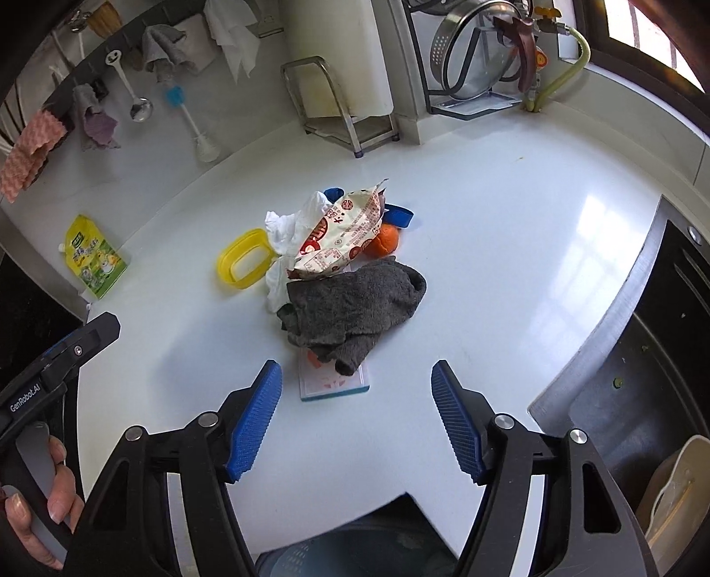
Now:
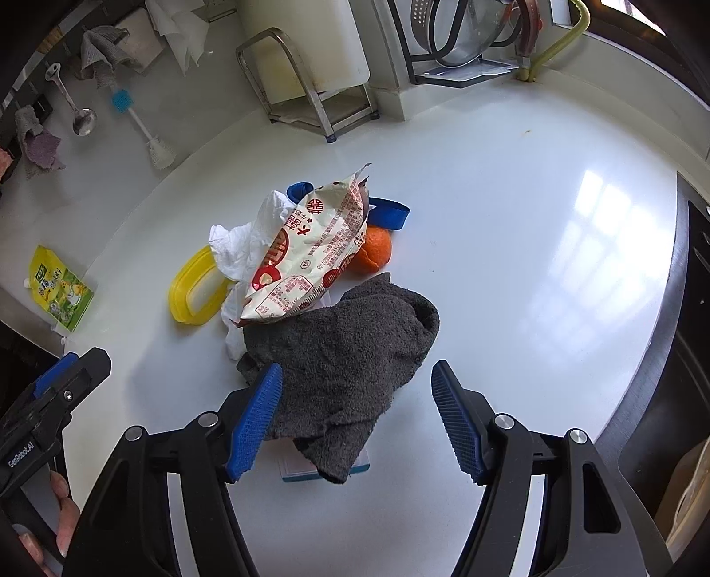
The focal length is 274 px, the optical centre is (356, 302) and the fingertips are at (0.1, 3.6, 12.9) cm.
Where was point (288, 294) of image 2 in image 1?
[326, 258]
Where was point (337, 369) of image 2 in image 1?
[355, 306]
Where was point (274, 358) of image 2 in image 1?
[308, 304]
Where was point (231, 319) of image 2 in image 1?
[273, 282]
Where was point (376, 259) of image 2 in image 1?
[386, 246]
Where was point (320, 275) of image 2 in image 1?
[347, 250]
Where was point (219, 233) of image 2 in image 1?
[273, 217]
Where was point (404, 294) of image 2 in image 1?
[402, 267]
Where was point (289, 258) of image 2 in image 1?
[327, 237]
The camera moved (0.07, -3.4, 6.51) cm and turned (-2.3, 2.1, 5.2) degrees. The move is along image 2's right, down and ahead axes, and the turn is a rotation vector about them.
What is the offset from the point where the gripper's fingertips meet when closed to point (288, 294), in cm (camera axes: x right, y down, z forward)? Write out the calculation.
Same point in image 1: (326, 258)
Lens distortion: small
Without the rotation = (326, 258) rotated by (2.3, -2.1, -5.2) degrees = (311, 250)
Disparity in y = 250 - 294 = -44 px
Pixels from centre = 250 - 302 = -52 px
Depth = (focal length * move down - pixels from centre * move ahead) / disparity = (274 * (-3.4) - (-52) * 6.51) / (-44) = (-931.6 - (-338.52)) / (-44) = -593.08 / (-44) = 13.5 cm
Right of the camera = (x - centre x) * depth / focal length = (288 - 356) * 13.5 / 274 = -3.4 cm
Down from the camera = (y - centre y) * depth / focal length = (294 - 302) * 13.5 / 274 = -0.4 cm
Offset = (right, down, depth) - fingertips = (-3.4, -0.4, 13.5) - (0.1, 3.6, 12.9) = (-3.5, -4.0, 0.6) cm
Between the fingers? no
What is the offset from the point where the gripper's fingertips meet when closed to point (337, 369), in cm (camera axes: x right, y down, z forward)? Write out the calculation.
Same point in image 1: (355, 306)
Lens distortion: small
Without the rotation = (355, 306) rotated by (2.3, -2.1, -5.2) degrees = (345, 296)
Disparity in y = 296 - 369 = -73 px
Pixels from centre = 296 - 302 = -6 px
Depth = (focal length * move down - pixels from centre * move ahead) / disparity = (274 * (-3.4) - (-6) * 6.51) / (-73) = (-931.6 - (-39.06)) / (-73) = -892.54 / (-73) = 12.2 cm
Right of the camera = (x - centre x) * depth / focal length = (337 - 356) * 12.2 / 274 = -0.8 cm
Down from the camera = (y - centre y) * depth / focal length = (369 - 302) * 12.2 / 274 = 3.0 cm
Offset = (right, down, depth) - fingertips = (-0.8, 3.0, 12.2) - (0.1, 3.6, 12.9) = (-0.9, -0.6, -0.7) cm
Between the fingers? yes
